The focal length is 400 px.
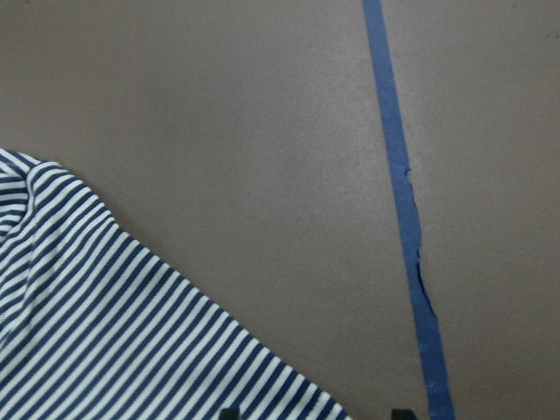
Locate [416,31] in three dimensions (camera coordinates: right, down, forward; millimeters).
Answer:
(76, -99, 226)

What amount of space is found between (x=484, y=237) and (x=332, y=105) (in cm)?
10.1

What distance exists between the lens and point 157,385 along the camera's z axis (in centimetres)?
17.9

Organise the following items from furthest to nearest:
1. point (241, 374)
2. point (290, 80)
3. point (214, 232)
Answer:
point (290, 80)
point (214, 232)
point (241, 374)

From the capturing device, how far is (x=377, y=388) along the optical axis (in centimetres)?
17.5

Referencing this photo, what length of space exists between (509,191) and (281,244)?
113mm

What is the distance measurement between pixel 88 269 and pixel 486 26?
245 millimetres

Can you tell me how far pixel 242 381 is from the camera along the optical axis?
0.177 metres

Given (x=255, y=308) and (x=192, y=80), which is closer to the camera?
(x=255, y=308)

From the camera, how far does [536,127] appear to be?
202 mm

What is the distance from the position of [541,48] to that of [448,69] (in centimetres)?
5.0

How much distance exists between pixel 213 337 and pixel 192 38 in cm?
17.2

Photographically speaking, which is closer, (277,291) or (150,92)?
(277,291)

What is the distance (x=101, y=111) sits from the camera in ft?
0.763

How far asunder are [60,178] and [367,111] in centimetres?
16.4

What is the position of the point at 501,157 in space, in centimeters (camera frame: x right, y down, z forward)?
(10.9, -2.6, 20.0)

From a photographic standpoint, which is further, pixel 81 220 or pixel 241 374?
pixel 81 220

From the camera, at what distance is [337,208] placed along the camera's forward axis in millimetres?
201

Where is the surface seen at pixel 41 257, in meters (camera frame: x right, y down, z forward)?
(-0.117, 0.024, 0.198)

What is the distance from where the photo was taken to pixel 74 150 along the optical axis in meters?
0.227

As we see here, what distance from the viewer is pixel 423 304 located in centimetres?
18.3

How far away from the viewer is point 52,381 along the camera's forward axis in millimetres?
183

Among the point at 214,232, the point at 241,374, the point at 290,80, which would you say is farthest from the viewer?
the point at 290,80
